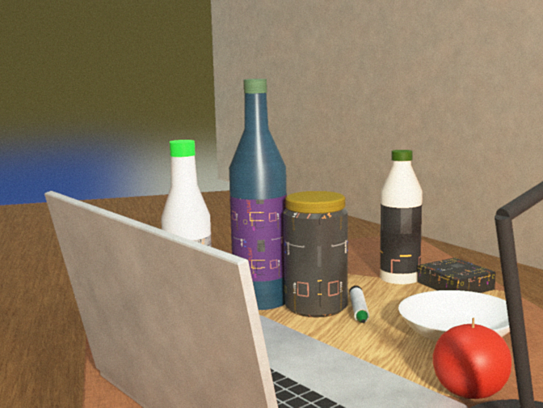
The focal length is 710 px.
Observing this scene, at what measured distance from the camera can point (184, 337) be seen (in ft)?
1.842

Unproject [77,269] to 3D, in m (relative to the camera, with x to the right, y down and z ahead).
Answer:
(-0.191, 0.065, 0.708)

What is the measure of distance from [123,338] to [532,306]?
1.814 feet

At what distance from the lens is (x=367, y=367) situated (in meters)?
0.743

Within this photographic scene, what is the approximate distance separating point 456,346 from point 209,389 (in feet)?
0.828

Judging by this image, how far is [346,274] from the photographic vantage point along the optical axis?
0.924 m

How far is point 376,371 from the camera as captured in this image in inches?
28.85

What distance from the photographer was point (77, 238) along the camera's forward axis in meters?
0.677

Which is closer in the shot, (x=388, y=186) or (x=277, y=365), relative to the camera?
(x=277, y=365)

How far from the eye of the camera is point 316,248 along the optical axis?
35.10 inches

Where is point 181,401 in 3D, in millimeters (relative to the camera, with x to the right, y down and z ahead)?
(-77, 169, 613)

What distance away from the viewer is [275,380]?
718 millimetres

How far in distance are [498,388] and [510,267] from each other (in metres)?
0.201

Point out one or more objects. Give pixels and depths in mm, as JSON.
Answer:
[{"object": "box", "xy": [456, 276], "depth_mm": 979}, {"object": "marker", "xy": [359, 304], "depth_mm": 907}, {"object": "jar", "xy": [316, 253], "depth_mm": 893}, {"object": "bottle", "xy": [258, 200], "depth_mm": 918}]

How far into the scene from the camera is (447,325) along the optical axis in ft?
2.853

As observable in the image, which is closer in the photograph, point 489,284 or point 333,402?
point 333,402

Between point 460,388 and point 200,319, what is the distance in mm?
287

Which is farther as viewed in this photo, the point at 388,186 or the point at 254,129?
the point at 388,186
